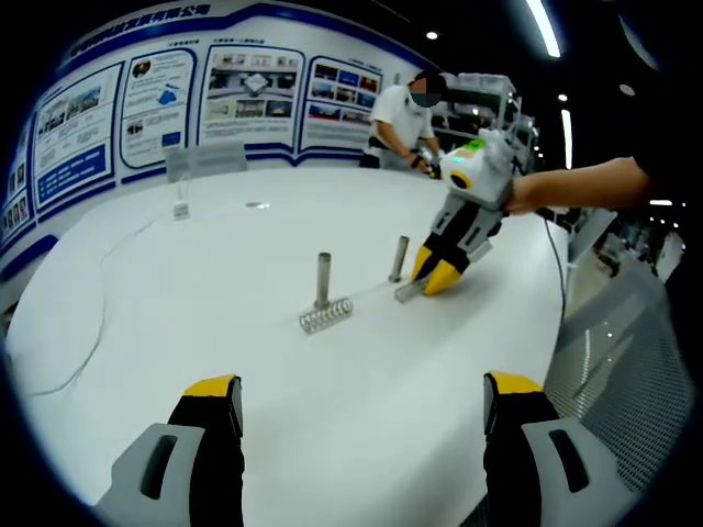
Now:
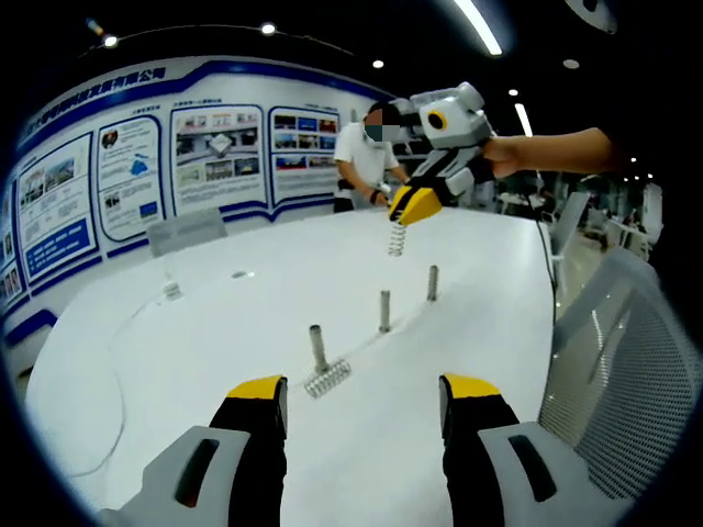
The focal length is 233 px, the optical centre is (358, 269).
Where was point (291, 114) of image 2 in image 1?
[334, 66]
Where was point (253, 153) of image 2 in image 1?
[287, 97]
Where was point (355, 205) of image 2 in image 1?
[382, 165]
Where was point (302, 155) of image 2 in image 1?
[337, 107]
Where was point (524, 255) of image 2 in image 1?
[541, 251]
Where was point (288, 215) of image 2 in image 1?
[312, 162]
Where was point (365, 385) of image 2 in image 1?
[365, 330]
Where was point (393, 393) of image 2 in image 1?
[394, 345]
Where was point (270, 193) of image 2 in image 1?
[298, 139]
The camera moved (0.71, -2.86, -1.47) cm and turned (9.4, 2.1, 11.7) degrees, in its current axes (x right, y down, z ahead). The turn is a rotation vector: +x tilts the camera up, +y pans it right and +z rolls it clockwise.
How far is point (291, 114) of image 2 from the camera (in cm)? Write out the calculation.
In image 1: (334, 66)
Lens distortion: too large to triangulate
Depth ≈ 202.8 cm
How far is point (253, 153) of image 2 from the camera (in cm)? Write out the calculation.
In image 1: (287, 97)
Lens distortion: too large to triangulate
Depth ≈ 189.2 cm
